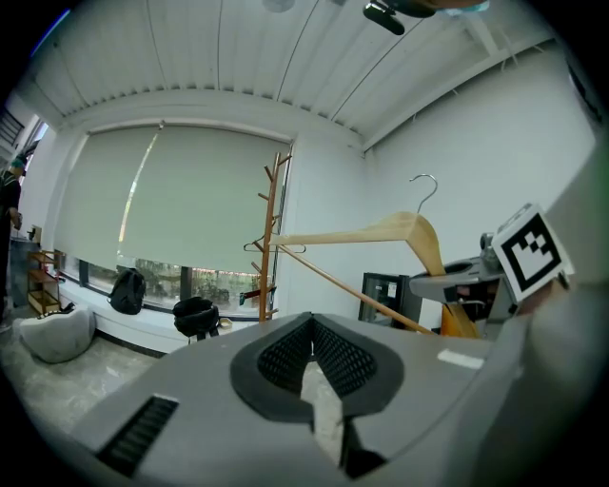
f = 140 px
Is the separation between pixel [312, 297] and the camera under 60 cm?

no

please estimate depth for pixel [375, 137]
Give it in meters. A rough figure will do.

1.50 m

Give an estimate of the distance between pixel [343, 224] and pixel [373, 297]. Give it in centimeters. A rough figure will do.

82 cm

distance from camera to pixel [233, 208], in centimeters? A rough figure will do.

132 cm

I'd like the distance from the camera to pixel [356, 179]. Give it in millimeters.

1675 mm

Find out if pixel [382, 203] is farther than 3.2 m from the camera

no

